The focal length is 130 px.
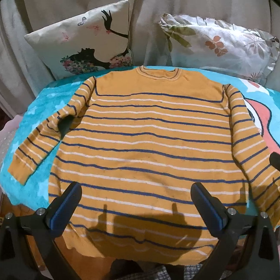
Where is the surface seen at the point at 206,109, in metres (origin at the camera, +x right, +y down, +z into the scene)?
(0.160, -0.074, 0.282)

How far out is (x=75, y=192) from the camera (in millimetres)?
93

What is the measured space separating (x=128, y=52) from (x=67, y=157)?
39.0 centimetres

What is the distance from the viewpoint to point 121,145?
0.25 meters

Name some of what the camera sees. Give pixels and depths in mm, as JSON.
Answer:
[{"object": "sweater", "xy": [149, 151], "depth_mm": 234}]

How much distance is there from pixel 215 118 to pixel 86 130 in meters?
0.29

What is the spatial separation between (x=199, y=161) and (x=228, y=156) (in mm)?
68

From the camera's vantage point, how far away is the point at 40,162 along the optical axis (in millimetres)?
251

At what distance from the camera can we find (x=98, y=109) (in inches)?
12.27

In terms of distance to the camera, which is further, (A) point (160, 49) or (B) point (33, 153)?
(A) point (160, 49)

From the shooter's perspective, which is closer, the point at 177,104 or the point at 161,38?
the point at 177,104

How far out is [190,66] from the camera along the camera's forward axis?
0.40 m

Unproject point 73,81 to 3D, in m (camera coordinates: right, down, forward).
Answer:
(-0.258, -0.230, 0.433)

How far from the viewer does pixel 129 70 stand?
0.40m

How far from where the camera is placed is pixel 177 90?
32.2cm

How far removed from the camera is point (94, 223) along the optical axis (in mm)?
174

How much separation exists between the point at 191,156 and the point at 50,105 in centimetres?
44.8

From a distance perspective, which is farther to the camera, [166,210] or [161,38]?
[161,38]
